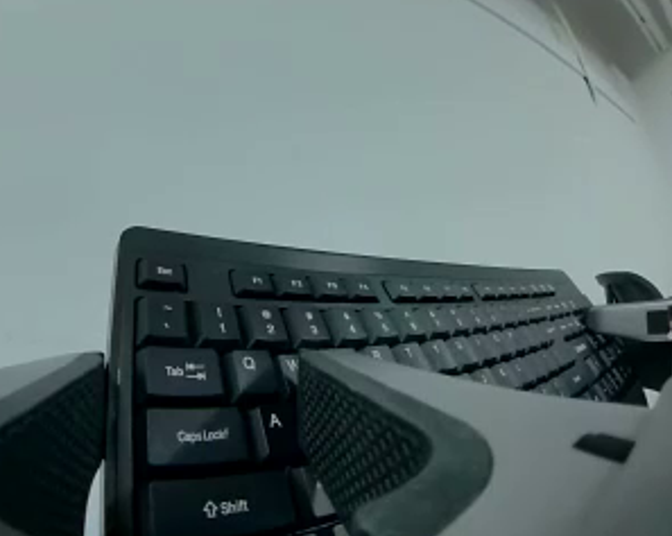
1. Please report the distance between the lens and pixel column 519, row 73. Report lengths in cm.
108.3 centimetres
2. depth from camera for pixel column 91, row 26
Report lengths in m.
0.392 metres
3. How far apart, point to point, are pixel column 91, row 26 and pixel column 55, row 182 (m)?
0.314 metres
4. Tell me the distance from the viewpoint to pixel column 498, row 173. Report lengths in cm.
89.4 centimetres
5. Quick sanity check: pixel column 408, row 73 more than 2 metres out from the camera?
No
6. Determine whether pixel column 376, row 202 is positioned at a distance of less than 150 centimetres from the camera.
Yes
